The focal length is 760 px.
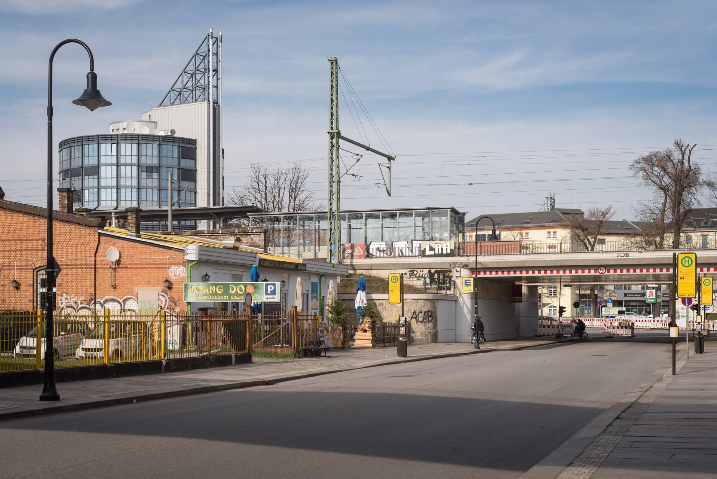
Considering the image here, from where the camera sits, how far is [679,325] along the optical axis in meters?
79.1

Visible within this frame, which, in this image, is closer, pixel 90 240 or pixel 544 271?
pixel 90 240

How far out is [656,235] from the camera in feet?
213

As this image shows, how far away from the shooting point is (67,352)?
1862 centimetres

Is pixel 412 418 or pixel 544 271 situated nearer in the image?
pixel 412 418

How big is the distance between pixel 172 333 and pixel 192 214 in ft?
142

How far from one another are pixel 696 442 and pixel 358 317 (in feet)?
110

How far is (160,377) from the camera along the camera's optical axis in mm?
20172

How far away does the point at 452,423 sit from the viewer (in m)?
12.2

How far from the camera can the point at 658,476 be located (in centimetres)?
796

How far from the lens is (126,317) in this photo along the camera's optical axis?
840 inches

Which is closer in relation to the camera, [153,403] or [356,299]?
[153,403]

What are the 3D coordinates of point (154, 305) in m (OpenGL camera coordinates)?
(-8.10, -2.61, -30.23)

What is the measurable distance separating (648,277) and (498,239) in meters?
11.6

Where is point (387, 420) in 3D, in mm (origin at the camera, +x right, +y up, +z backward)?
(472, -2967, -12477)

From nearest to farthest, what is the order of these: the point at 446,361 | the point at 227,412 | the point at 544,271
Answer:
1. the point at 227,412
2. the point at 446,361
3. the point at 544,271

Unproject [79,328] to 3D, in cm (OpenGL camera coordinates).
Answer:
(-689, -220, -1875)

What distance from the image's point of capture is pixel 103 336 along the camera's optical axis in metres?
19.1

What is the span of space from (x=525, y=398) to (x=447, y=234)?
42.0m

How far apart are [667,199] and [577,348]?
2782cm

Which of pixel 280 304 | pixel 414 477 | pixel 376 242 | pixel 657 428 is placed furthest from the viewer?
pixel 376 242

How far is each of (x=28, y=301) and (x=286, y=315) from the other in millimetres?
11970

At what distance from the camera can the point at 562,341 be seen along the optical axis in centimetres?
5428
